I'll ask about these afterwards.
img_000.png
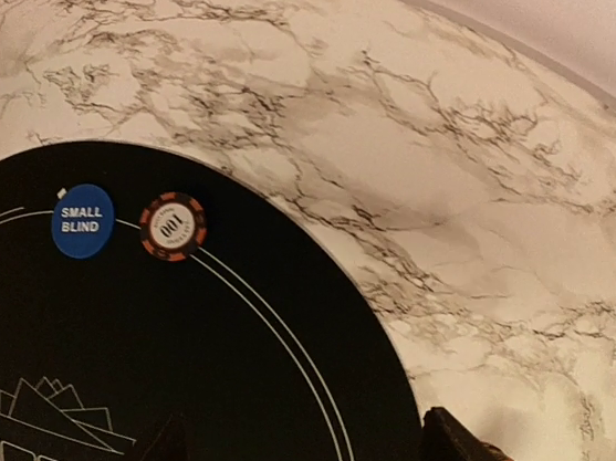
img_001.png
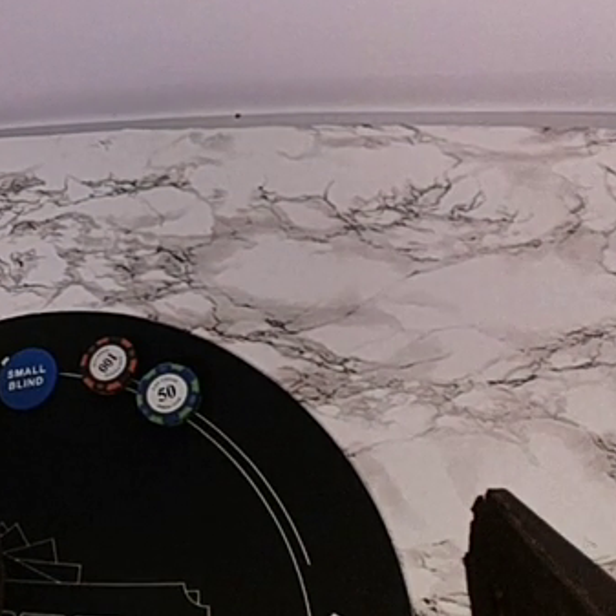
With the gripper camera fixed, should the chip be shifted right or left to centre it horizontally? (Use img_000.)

right

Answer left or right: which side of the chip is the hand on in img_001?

right

